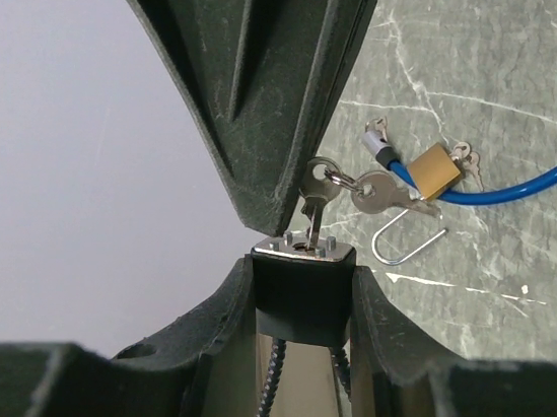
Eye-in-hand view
Question: Swinging the camera left or right: which one points it more away from the brass padlock?
[A] left [B] right
Answer: A

Question: Using a depth slice that isolates whichever of the silver key at [380, 195] and the brass padlock is nearer, would the slice exclude the brass padlock?
[A] yes [B] no
Answer: A

